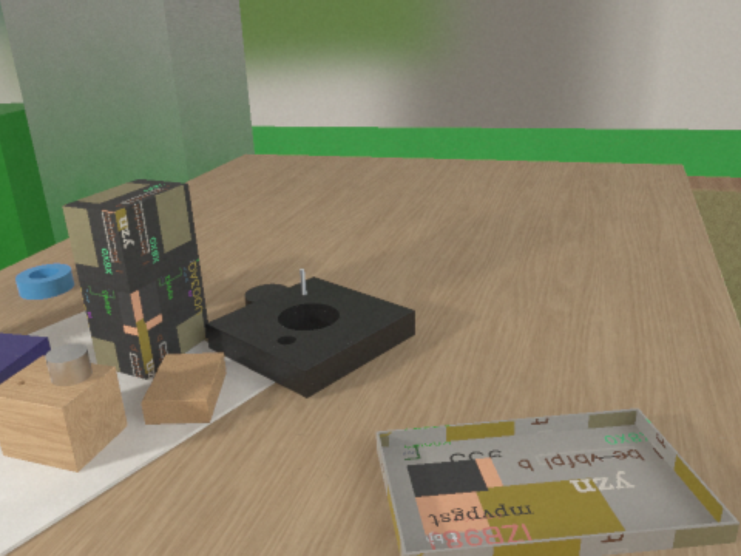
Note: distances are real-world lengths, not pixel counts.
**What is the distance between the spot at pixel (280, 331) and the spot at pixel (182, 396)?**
~11 centimetres

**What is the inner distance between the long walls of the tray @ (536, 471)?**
~10 centimetres

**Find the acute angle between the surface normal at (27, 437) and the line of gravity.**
~90°

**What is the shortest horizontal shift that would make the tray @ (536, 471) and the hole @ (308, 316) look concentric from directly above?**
~24 centimetres

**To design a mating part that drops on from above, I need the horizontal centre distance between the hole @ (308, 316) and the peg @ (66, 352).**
~20 centimetres

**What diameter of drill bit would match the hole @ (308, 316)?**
~5 centimetres

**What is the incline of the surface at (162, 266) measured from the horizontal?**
~90°

